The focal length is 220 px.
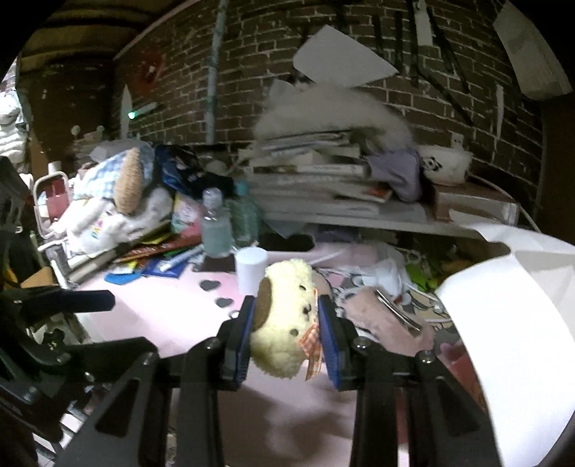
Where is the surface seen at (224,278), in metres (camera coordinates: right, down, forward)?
(-0.089, 0.050, 0.296)

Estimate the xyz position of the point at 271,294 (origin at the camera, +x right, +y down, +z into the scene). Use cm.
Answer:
(-0.8, 2.5, 10.8)

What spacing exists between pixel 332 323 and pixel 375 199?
0.865 feet

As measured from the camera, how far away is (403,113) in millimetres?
482

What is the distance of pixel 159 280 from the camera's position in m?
0.28

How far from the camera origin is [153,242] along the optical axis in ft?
1.02

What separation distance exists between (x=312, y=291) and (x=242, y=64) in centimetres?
85.1

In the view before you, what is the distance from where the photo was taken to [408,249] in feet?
1.13

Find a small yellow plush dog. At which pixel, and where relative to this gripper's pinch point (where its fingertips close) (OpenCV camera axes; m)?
(287, 323), offset (-0.001, 0.001, -0.032)

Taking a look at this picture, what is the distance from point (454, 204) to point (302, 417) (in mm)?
327

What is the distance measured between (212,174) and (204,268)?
169mm

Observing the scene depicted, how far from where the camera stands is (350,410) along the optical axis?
135mm

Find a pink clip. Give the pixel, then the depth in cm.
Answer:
(391, 316), 19.0 cm

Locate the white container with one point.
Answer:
(503, 305)

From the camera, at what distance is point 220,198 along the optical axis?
315 mm

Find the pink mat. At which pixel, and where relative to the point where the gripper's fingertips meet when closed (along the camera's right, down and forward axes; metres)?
(161, 308), offset (-0.156, 0.044, 0.101)

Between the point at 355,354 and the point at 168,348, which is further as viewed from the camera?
the point at 168,348

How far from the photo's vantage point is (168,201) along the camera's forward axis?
0.36 meters

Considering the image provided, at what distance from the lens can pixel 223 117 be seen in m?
0.71

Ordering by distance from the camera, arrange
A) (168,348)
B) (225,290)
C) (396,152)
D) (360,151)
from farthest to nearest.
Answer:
1. (360,151)
2. (396,152)
3. (225,290)
4. (168,348)

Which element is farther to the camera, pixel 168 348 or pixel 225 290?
pixel 225 290
